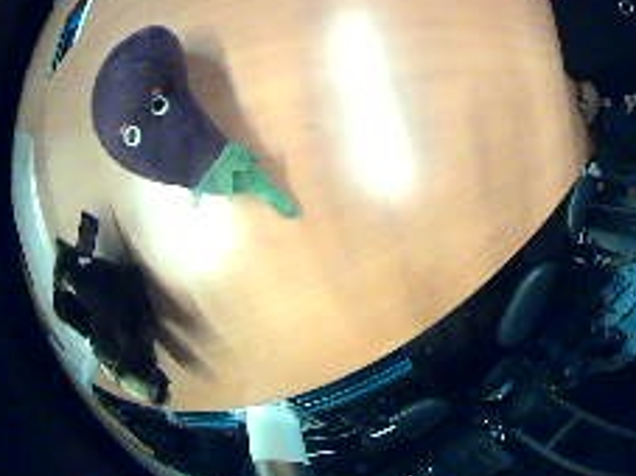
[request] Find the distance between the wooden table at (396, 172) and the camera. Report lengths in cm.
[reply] About 19.9 cm
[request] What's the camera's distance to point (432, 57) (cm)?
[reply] About 15.2 cm
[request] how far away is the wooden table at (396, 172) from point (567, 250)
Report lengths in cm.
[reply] About 168.1 cm
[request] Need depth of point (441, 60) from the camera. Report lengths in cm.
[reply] About 15.3 cm
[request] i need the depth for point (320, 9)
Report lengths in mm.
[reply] About 132 mm
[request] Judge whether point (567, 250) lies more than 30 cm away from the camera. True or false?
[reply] True
